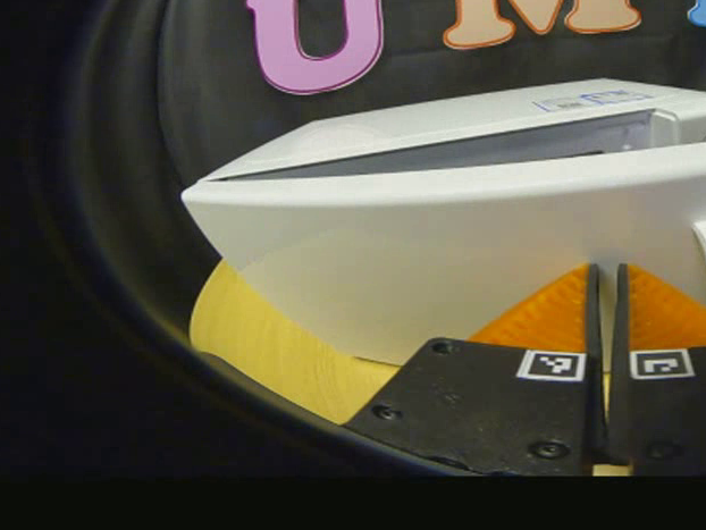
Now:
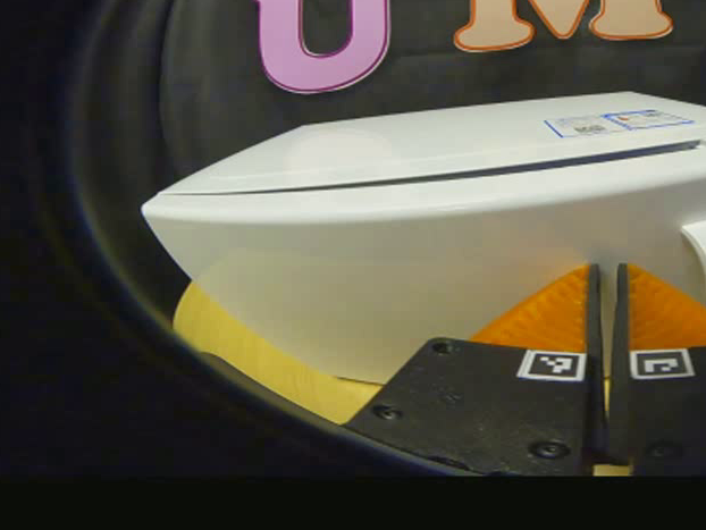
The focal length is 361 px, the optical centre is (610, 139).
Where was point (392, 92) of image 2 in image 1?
[387, 89]
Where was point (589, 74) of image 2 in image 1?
[566, 64]
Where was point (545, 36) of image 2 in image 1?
[525, 32]
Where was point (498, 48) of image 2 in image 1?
[483, 44]
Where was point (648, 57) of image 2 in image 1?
[620, 47]
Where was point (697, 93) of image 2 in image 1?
[666, 78]
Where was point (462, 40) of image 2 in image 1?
[450, 38]
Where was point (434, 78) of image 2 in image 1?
[425, 74]
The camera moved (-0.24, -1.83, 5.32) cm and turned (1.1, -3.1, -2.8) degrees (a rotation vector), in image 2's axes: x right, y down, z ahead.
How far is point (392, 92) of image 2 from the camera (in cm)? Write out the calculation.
Match in image 1: (387, 89)
Lens distortion: too large to triangulate
Depth ≈ 48.1 cm
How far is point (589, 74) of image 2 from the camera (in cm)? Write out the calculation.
Match in image 1: (566, 64)
Lens distortion: too large to triangulate
Depth ≈ 59.6 cm
